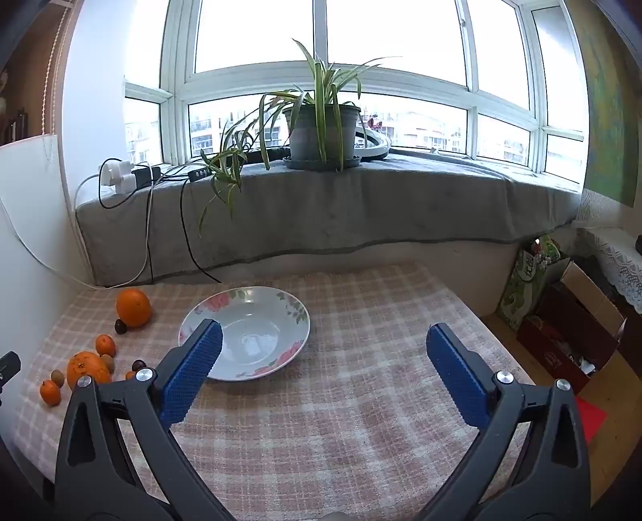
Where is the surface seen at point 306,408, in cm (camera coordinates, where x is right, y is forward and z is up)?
(-1.7, 22.4, -16.5)

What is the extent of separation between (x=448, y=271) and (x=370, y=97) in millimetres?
973

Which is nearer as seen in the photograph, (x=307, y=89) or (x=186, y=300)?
(x=186, y=300)

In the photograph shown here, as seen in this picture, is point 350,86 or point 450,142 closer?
point 350,86

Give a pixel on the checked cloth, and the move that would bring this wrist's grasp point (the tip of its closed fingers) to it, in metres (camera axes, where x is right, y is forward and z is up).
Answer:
[360,421], offset (0.037, 0.076, -0.135)

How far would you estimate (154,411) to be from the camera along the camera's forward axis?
0.154ft

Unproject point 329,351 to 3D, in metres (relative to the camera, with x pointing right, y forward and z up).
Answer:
(0.009, 0.301, -0.127)

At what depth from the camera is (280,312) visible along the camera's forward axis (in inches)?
13.70

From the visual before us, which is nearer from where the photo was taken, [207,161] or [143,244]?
[207,161]

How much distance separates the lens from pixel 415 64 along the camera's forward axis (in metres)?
0.98

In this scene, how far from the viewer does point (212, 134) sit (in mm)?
1039

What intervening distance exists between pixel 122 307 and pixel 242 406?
0.26 metres

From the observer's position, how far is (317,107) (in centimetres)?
33.5

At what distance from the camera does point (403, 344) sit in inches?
11.88

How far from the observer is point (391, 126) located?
3.735ft

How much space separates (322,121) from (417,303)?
0.33 m

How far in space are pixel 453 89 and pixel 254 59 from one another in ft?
3.48

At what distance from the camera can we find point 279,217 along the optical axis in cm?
44.0
